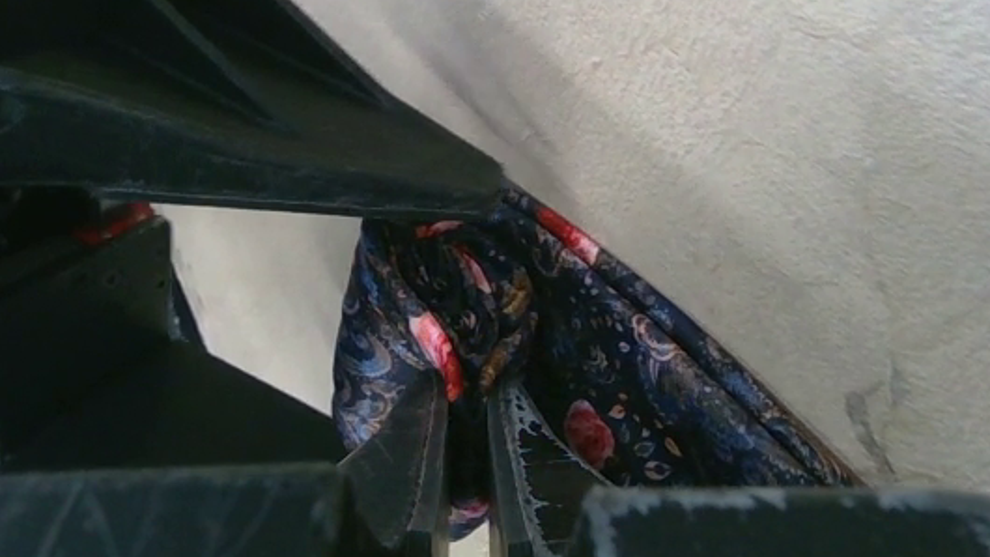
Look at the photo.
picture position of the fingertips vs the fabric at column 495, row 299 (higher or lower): lower
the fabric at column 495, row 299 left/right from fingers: 0.4 cm right
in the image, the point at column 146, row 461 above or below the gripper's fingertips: below
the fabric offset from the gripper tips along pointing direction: 0.8 cm
